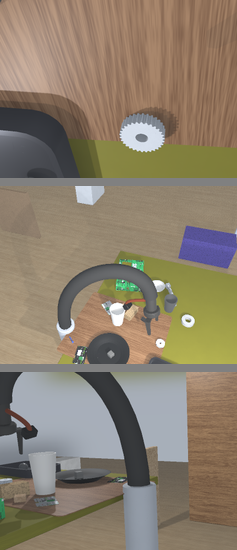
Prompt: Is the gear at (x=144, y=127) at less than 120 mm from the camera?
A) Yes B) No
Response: B)

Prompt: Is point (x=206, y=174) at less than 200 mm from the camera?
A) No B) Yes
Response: A)

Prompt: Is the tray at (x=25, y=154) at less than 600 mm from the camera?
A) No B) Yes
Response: B)

